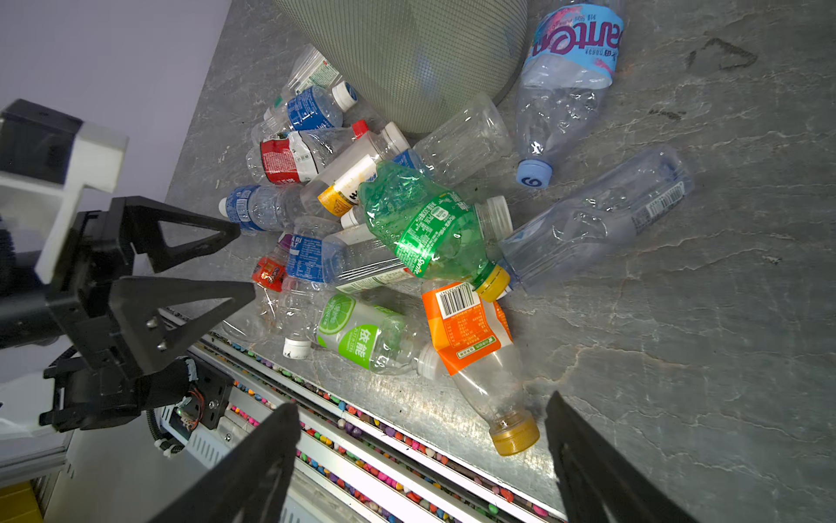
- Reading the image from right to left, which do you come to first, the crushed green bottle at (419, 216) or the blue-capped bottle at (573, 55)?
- the blue-capped bottle
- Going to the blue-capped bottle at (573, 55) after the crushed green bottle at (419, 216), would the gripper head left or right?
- right
